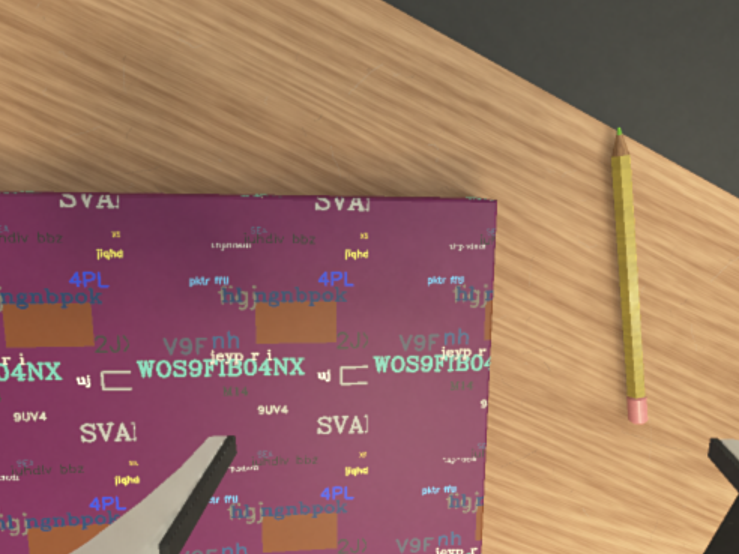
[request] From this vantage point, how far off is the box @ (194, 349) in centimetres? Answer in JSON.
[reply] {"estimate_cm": 18.7}
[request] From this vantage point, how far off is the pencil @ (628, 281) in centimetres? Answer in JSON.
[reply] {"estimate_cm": 20.9}
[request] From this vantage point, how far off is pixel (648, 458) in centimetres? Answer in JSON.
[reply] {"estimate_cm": 23.1}
